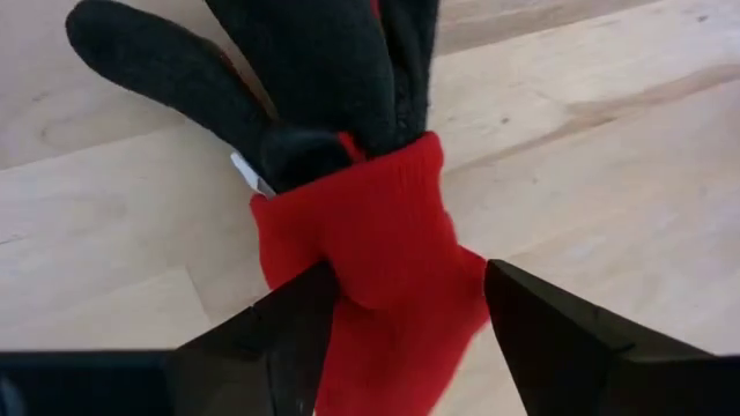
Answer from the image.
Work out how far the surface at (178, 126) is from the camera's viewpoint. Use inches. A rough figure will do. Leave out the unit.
5
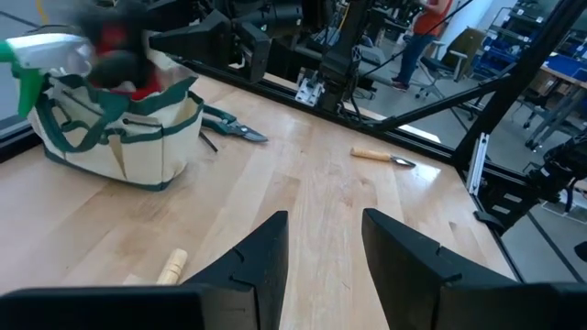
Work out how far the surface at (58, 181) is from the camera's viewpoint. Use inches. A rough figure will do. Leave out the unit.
14
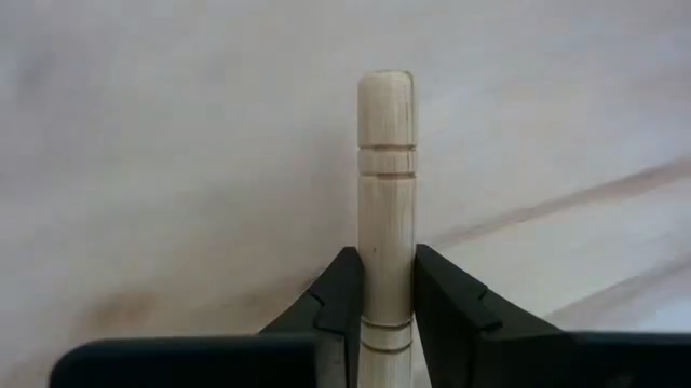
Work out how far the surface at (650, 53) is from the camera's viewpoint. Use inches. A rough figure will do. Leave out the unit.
7
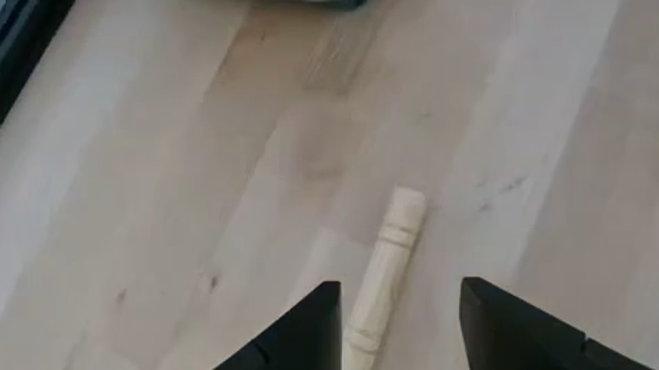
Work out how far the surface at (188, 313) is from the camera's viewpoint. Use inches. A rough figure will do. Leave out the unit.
9
